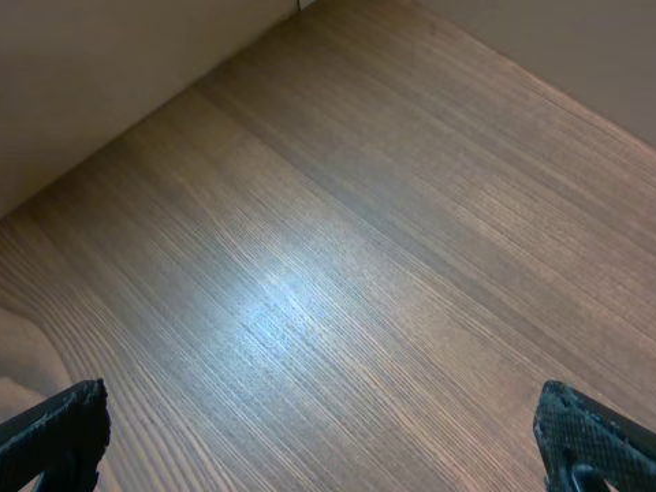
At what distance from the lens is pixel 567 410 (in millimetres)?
83

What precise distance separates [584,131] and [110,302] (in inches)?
20.30

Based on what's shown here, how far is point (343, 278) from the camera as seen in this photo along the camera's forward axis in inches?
16.31

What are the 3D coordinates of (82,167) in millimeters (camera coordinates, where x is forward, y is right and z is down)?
(485, -270, -87)

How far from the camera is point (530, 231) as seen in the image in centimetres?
42.8

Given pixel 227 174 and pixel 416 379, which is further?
pixel 227 174

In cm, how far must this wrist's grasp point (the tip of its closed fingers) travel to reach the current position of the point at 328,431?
28.9

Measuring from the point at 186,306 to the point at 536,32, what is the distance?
46.1 centimetres

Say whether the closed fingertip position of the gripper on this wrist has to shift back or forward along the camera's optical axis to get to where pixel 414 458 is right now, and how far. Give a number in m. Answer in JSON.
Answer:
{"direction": "forward", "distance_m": 0.254}

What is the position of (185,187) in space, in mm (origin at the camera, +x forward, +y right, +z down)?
(466, -150, -61)

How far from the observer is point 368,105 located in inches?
19.80

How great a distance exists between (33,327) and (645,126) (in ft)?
2.088

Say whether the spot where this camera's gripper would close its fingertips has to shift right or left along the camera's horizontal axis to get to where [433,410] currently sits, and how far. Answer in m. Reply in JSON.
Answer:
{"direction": "right", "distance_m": 0.088}

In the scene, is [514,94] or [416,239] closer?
[416,239]

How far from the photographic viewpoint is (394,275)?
0.414 metres

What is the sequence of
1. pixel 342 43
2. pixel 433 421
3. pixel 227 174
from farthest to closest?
pixel 342 43
pixel 227 174
pixel 433 421

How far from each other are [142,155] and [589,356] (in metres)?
0.483

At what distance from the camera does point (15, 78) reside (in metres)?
0.385

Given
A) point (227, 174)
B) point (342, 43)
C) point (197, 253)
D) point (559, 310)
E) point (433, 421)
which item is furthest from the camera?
point (342, 43)

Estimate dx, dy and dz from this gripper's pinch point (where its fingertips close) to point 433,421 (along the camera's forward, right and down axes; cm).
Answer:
(26.4, 8.7, 10.9)

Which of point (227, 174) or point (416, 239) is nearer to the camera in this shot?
point (416, 239)

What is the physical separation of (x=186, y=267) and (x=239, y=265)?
52mm

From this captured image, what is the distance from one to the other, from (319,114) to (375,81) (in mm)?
80

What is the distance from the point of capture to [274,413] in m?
0.368

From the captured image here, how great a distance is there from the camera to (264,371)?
0.382 m

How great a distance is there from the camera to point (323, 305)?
40.4cm

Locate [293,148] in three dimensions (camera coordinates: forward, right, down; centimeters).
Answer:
(48.1, -3.8, -10.6)
